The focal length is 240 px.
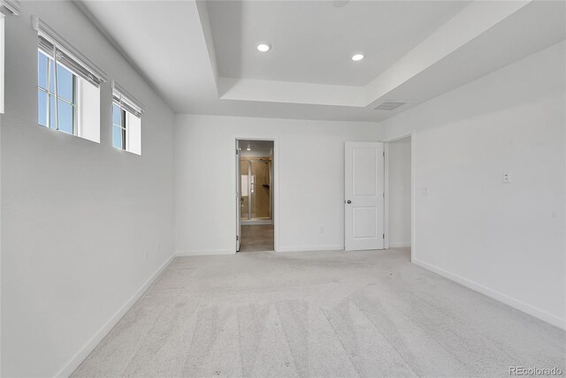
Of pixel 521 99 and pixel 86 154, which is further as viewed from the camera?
pixel 521 99

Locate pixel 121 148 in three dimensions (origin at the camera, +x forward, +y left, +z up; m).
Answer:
(2.22, 1.50, 0.38)

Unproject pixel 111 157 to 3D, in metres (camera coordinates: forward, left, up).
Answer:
(2.02, 1.45, 0.27)

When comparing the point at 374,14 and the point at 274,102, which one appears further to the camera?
the point at 274,102

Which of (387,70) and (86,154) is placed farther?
(387,70)

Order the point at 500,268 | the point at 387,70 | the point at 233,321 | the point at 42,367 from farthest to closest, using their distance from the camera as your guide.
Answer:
the point at 387,70
the point at 500,268
the point at 233,321
the point at 42,367

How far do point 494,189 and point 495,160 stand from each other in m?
0.31

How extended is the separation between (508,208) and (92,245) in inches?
146

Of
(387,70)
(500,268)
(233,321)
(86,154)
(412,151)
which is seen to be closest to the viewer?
(86,154)

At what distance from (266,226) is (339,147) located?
3.88 meters

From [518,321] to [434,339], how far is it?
93cm

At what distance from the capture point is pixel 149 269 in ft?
9.19

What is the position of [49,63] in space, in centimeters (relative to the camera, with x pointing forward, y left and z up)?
(145, 142, 77)

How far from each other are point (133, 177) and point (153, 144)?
0.76 meters

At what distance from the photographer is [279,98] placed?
340 centimetres

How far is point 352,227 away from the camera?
433 cm

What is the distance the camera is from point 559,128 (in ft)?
6.61

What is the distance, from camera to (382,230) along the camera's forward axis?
4430mm

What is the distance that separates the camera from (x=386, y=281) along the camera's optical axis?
2928mm

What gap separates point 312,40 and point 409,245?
160 inches

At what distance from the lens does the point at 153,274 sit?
2.94 metres

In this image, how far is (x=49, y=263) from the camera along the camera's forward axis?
52.9 inches

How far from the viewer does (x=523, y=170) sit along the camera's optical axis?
2260 mm
